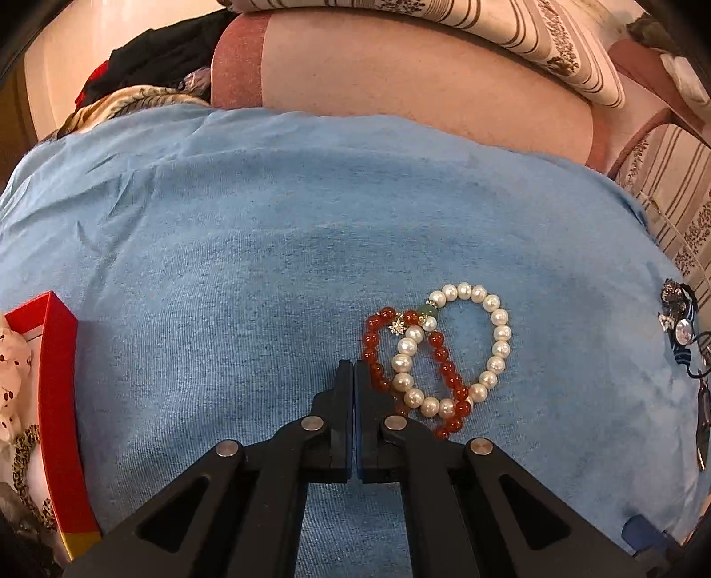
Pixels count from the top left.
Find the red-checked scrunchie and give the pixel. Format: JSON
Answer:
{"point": null}
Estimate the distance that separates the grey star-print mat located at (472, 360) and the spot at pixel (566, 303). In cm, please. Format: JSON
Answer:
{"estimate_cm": null}
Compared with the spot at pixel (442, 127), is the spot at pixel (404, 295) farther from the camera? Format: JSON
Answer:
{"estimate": false}
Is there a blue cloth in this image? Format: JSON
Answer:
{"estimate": true}
